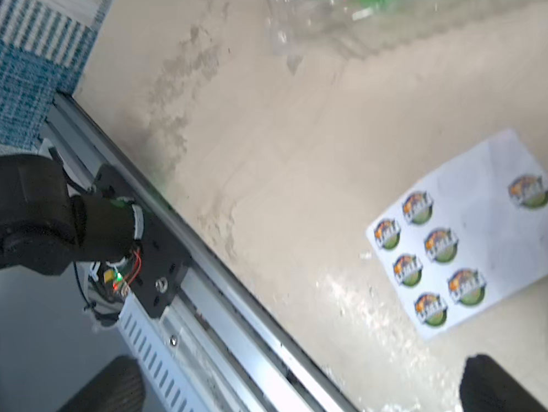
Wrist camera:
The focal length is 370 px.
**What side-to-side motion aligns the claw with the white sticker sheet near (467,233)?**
Right 10.1 cm.

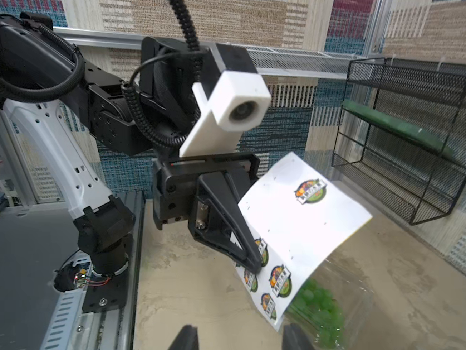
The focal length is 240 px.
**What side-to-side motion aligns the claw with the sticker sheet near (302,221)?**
Right 4.0 cm.

